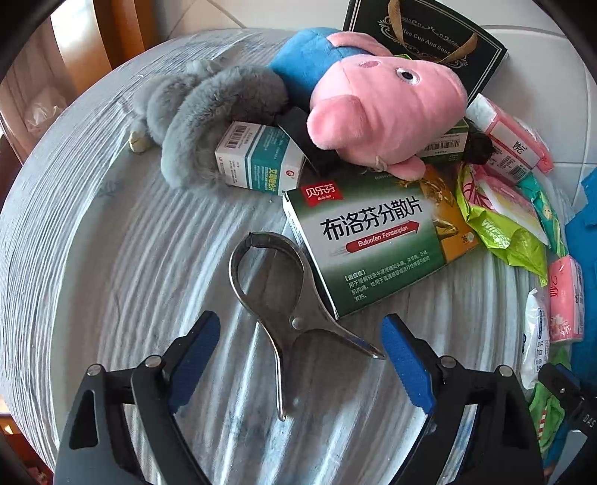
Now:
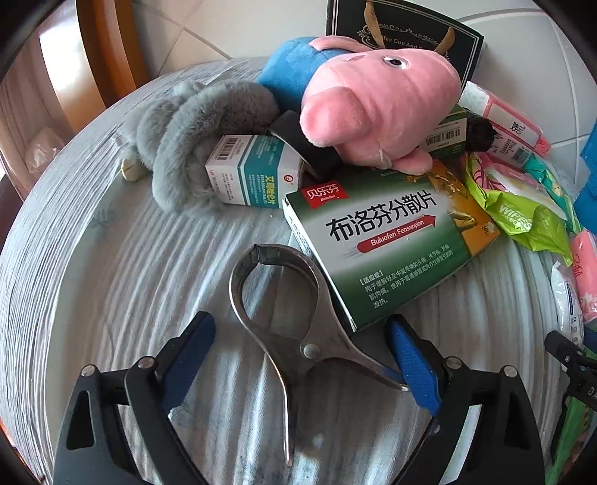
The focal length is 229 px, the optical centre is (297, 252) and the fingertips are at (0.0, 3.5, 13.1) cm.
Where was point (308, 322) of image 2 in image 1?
[294, 299]
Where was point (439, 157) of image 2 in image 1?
[435, 162]
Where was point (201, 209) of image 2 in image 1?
[207, 189]
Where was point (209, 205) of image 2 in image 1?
[215, 187]
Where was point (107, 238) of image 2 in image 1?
[114, 207]
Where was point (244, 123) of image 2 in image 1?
[254, 110]
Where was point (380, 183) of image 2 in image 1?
[374, 187]
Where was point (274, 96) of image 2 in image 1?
[284, 84]
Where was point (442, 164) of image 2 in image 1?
[435, 170]
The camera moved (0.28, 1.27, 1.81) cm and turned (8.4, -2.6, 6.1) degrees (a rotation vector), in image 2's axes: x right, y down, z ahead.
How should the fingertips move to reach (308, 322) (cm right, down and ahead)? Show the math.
Same point in image 1: (294, 299)
Lens distortion: too large to triangulate
Depth by eye ≈ 11.3 cm
Right of the camera ≈ 0.5 cm
Down from the camera ≈ 3.6 cm
From the fingertips = (right, down, depth) − fingertips = (0.5, 3.6, 11.3) − (0.0, 3.5, 13.1) = (0.5, 0.1, -1.8) cm
Is that point where the fingertips would close? yes
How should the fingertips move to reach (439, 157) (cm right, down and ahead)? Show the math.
Same point in image 1: (435, 162)
Lens distortion: large, but it mostly cancels out here
Corrected for the turn = (435, 162) rotated by (-8.4, 2.6, -6.1) degrees = (434, 183)
Shift in y = 183 − 157 = 26 px
Pixels from centre = 183 − 252 = -69 px
Depth = (focal length × move down − pixels from centre × move ahead) ÷ shift = (229 × 1.27 − (-69) × 1.81) ÷ 26 = (290.83 − (-124.89)) ÷ 26 = 415.72 ÷ 26 = 16.0 cm
Right of the camera ≈ 12.4 cm
Down from the camera ≈ -8.3 cm
From the fingertips = (right, down, depth) − fingertips = (12.4, -8.3, 16.0) − (0.0, 3.5, 13.1) = (12.4, -11.8, 2.9) cm
Is that point where the fingertips would close? no
